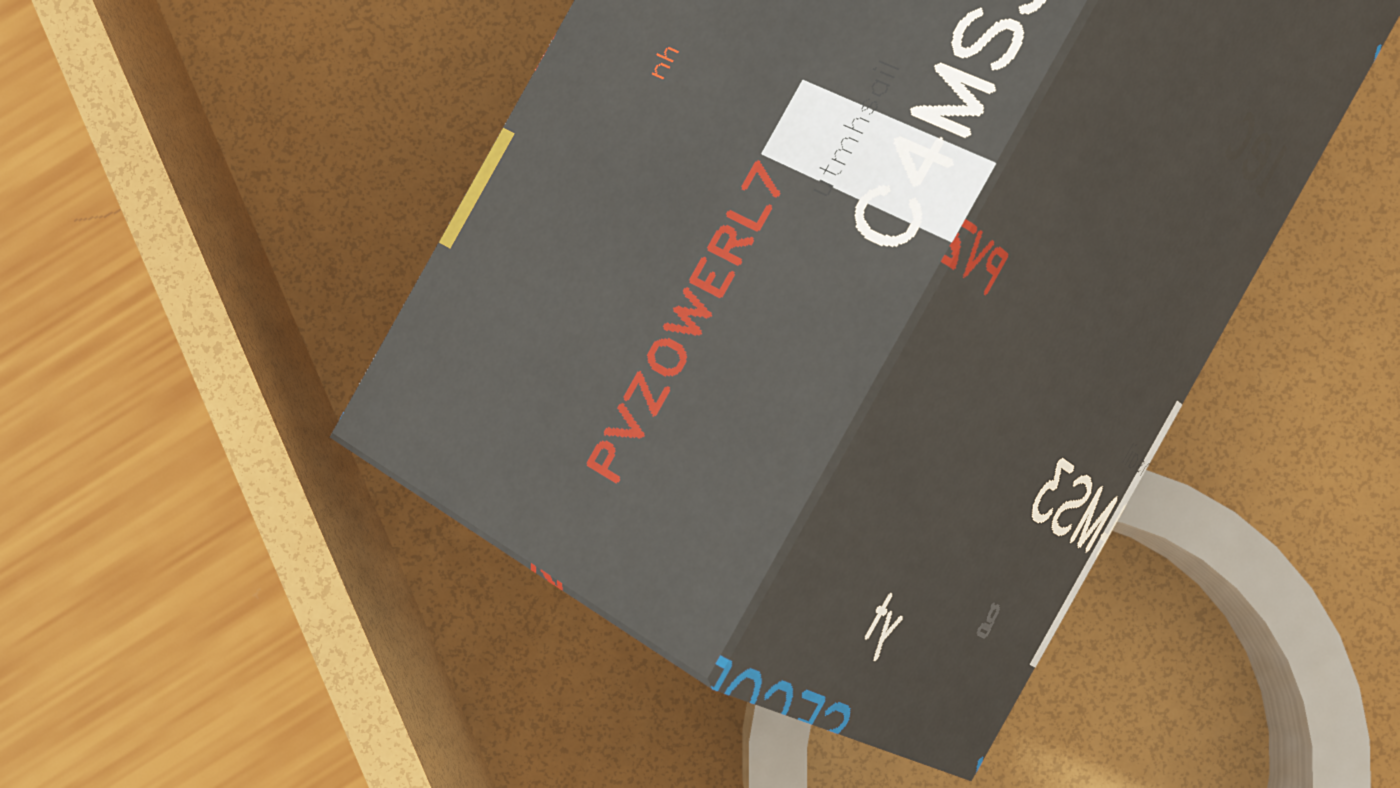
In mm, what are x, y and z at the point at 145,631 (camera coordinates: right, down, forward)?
(-89, 38, 365)

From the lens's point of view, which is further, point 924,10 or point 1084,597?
point 1084,597

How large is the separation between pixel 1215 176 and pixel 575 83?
0.275 ft

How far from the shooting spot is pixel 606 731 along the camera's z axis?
36.3 centimetres

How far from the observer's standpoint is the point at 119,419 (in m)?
0.367

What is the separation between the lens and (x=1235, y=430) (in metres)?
0.368

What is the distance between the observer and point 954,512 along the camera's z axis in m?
0.282

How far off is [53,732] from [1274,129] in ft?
0.687

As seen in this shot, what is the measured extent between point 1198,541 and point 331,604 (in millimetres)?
132

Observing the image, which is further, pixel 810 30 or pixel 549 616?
pixel 549 616

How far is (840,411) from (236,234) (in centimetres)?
12.0

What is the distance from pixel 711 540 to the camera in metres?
0.262

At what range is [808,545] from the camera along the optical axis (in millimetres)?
260

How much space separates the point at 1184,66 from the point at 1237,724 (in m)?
0.130

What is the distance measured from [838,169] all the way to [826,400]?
28 mm

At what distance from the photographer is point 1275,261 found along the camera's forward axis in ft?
1.212

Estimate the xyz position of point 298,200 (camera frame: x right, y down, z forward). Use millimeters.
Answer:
(-65, -31, 367)

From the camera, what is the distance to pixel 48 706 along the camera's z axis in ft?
1.194

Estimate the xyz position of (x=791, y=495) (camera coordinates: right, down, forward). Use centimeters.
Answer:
(1.0, 1.2, 25.8)

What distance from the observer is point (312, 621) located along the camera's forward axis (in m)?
0.291

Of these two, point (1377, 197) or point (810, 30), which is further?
point (1377, 197)
